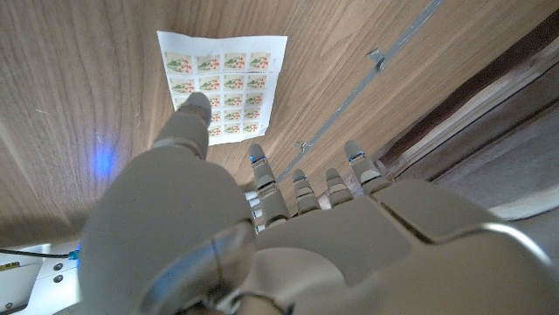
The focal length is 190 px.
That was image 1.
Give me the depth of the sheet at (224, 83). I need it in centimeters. ~19.6 centimeters
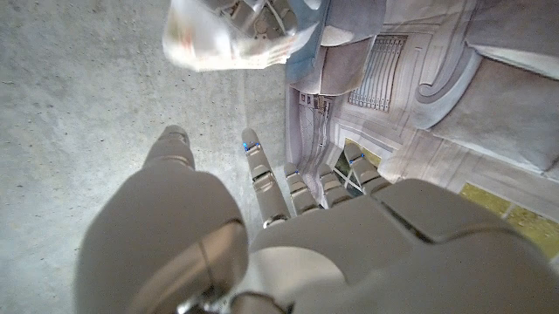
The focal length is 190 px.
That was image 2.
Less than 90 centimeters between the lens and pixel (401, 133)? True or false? True
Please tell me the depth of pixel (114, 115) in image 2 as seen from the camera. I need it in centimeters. ~64.1 centimeters
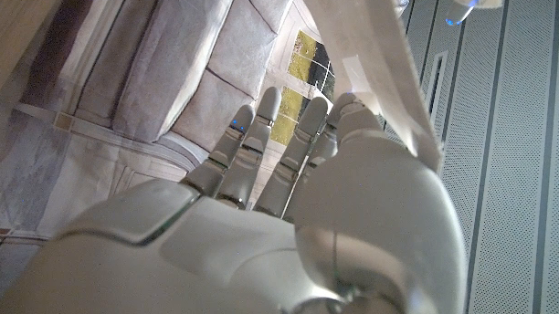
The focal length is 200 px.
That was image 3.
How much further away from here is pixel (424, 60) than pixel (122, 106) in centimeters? ~94.9 centimeters
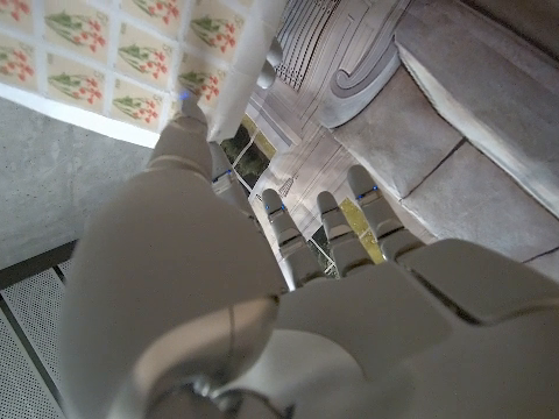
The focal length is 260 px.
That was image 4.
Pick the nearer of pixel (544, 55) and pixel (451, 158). Pixel (544, 55)
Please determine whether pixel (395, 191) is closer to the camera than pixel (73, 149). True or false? True
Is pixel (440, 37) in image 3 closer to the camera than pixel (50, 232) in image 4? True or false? False
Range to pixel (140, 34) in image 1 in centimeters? ~14.4 centimeters
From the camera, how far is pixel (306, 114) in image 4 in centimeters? ~56.3 centimeters
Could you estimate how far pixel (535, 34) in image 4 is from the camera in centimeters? ~34.4 centimeters
